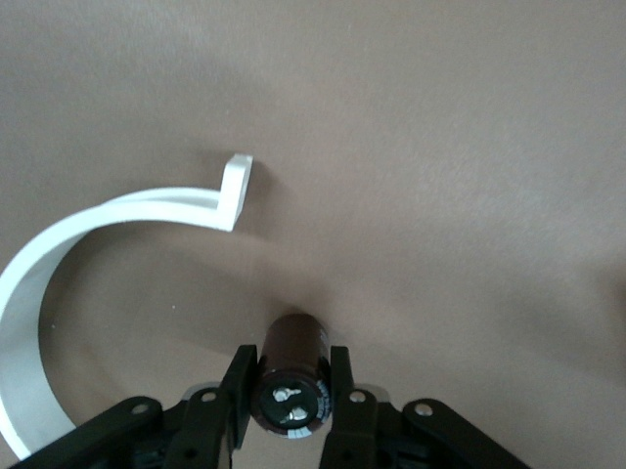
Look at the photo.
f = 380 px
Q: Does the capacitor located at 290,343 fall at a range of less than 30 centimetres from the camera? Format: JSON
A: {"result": true}
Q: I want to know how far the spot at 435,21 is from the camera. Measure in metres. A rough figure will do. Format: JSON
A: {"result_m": 0.14}
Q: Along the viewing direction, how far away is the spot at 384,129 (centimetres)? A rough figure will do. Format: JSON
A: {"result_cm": 15}
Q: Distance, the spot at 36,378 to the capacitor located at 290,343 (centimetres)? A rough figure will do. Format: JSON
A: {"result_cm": 12}
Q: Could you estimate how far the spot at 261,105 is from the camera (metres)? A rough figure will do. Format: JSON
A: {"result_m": 0.15}
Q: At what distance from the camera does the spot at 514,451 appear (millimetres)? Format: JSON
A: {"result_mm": 195}
